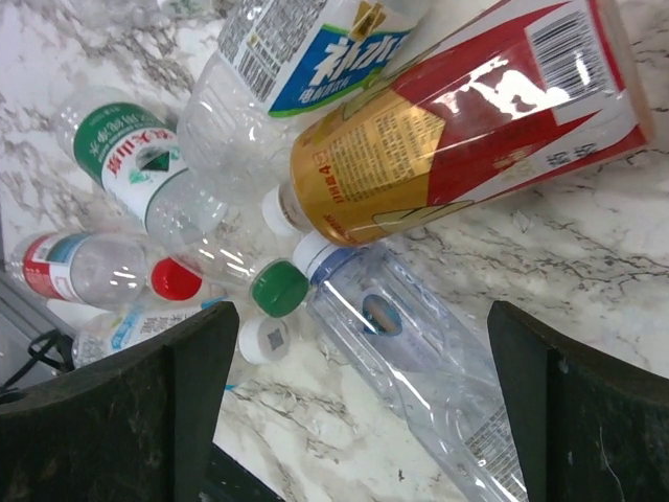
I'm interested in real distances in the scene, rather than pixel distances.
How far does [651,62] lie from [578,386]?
0.157 m

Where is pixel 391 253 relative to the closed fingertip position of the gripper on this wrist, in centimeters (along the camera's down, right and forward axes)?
(-1.8, 2.5, 11.2)

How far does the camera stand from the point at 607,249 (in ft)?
0.624

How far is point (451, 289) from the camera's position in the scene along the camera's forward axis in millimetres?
242

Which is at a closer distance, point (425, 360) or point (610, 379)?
point (610, 379)

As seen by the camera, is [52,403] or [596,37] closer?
[52,403]

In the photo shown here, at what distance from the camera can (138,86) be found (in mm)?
379

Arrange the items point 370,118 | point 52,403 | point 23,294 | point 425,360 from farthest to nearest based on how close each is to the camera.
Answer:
point 23,294 > point 425,360 > point 370,118 > point 52,403

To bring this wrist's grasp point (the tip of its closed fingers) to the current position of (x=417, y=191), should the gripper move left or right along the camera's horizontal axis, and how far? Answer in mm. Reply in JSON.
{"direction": "right", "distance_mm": 24}

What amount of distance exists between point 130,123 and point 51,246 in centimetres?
15.7

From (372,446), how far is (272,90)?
0.228m

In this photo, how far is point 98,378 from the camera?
9.0 cm

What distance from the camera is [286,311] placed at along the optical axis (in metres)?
0.275

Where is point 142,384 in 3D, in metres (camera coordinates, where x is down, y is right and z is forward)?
(0.027, -0.038, 0.095)

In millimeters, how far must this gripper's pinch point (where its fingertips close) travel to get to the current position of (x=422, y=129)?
70

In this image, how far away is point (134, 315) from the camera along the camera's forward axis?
0.359m

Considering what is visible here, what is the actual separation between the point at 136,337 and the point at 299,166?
207 mm

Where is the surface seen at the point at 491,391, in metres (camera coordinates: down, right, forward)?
(0.069, 0.077, 0.213)

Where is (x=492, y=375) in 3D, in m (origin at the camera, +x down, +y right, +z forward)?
(0.067, 0.085, 0.235)

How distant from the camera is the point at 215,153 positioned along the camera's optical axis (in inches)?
9.68

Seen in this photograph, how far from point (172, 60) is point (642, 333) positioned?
0.349 metres

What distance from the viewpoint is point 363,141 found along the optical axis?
18.1 cm

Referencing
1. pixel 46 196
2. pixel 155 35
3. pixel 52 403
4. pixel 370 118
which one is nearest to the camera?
pixel 52 403

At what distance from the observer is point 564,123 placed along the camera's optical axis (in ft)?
0.440

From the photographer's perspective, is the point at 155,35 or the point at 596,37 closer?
the point at 596,37

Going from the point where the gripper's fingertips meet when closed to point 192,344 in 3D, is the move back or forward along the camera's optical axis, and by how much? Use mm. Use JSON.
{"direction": "back", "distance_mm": 31}

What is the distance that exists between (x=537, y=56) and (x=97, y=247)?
0.349m
